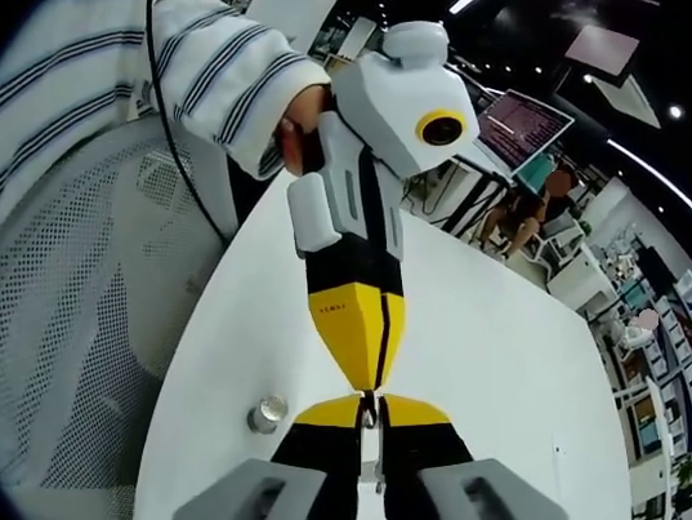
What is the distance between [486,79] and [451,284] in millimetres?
5348

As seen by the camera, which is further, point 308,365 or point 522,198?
point 522,198

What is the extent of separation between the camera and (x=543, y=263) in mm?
2762

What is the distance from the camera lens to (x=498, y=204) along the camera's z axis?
1.967m

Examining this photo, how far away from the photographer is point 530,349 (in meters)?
0.441

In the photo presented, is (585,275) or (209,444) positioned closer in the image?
(209,444)

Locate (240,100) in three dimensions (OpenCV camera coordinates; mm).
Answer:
(-69, -104, 145)

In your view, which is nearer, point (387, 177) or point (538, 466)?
point (387, 177)

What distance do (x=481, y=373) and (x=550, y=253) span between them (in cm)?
326.9

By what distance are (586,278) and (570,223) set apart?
3.617 feet

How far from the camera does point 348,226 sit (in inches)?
4.43

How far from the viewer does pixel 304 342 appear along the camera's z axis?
10.66 inches

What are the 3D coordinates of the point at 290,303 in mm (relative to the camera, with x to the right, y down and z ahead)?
(-62, 48, 296)

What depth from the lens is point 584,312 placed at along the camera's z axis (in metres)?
2.515

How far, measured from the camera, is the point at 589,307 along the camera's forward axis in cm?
245.7

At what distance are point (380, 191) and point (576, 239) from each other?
3.476 metres

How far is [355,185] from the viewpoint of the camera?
0.126m
